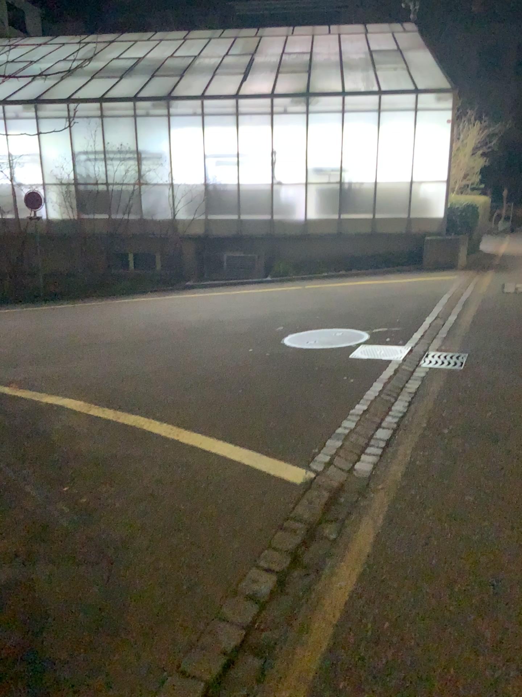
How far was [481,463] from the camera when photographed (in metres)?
3.33

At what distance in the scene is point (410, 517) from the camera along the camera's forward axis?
2.79 m

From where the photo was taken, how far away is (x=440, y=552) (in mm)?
2500

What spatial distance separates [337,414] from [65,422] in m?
1.94

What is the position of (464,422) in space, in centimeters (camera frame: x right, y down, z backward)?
(140, 55, -396)

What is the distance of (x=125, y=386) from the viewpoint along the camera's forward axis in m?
4.88

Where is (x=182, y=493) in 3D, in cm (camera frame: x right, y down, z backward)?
(-40, 79, -301)

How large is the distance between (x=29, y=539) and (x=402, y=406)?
272 centimetres

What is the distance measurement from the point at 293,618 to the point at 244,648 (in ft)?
0.76

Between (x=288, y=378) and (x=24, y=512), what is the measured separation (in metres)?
2.57

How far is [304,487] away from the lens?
3.08 meters

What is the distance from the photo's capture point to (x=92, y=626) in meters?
2.08

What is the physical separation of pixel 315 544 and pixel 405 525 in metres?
0.45

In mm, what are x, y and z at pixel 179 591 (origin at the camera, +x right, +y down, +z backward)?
(-315, 978, -2270)

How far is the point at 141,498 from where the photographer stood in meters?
2.95

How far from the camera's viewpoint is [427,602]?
220cm

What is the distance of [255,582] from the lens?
233 cm

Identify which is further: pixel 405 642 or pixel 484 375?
pixel 484 375

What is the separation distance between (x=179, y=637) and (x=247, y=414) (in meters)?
2.22
